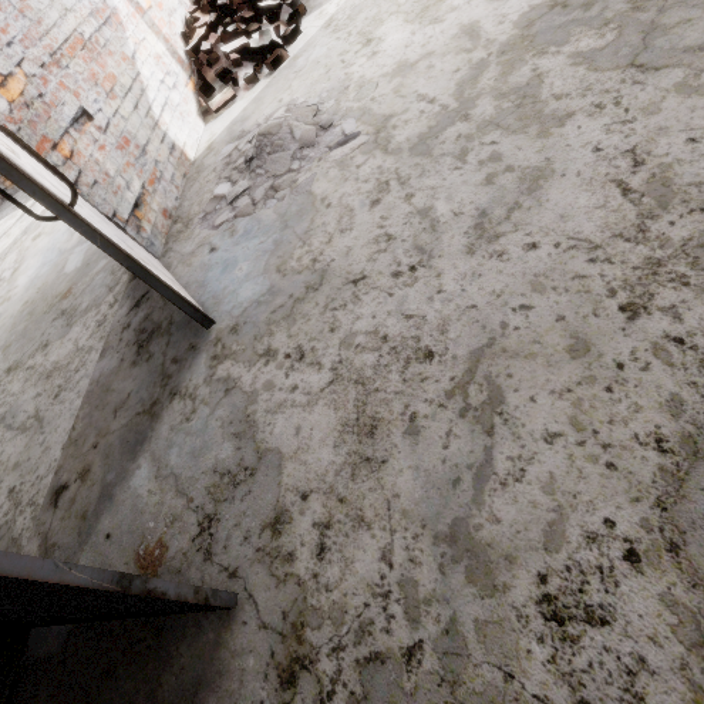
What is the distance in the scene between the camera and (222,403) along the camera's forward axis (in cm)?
223

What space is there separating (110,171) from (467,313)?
2.88 meters

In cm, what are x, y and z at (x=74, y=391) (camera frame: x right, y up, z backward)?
(-182, -26, -303)

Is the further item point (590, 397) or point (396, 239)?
point (396, 239)

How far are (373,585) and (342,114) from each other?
2.99 m

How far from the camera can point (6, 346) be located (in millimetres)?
4073

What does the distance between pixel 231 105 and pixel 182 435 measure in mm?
3600

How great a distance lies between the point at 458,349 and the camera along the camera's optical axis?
1717 millimetres

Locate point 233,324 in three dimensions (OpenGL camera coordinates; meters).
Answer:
(-0.65, 0.15, -2.53)

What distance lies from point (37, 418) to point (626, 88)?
151 inches

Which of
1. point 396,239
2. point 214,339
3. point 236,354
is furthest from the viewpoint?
point 214,339

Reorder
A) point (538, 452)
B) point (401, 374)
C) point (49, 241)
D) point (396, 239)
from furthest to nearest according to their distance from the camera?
point (49, 241), point (396, 239), point (401, 374), point (538, 452)

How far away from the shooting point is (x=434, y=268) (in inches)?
78.6

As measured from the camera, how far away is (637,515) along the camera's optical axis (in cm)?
118

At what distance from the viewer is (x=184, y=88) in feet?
14.5

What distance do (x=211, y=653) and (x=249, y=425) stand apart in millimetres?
851

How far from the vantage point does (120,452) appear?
2.44 meters

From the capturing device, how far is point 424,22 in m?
3.32

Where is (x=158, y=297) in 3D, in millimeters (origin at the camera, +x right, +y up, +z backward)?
(-1316, 370, -3131)

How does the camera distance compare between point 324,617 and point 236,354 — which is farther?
point 236,354

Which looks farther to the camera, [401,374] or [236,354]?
[236,354]

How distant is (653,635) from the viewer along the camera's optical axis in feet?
3.44

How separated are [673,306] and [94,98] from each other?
3.87 m
